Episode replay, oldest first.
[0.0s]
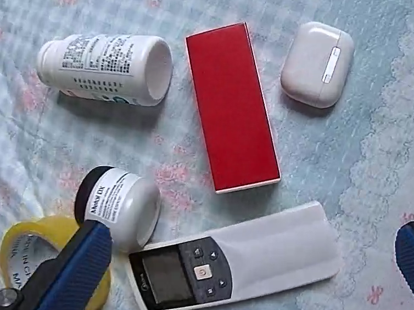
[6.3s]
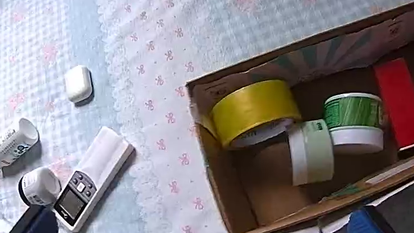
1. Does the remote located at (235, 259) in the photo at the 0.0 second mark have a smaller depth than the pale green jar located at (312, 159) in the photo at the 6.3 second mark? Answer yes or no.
yes
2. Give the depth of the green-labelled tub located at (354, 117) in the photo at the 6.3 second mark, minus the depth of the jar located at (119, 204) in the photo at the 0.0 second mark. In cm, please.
13.7 centimeters
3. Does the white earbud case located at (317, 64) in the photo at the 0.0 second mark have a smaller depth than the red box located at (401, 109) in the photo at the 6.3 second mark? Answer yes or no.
yes
